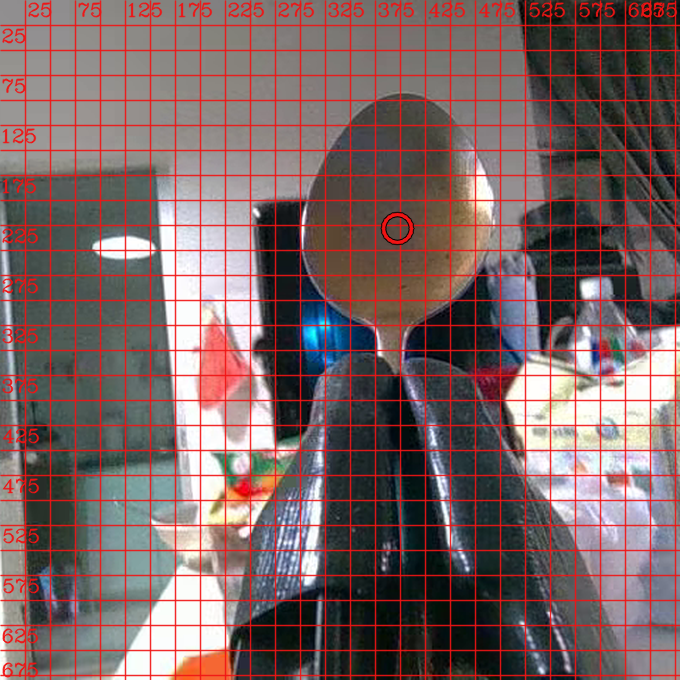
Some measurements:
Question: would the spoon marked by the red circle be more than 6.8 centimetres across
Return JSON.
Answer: {"result": false}

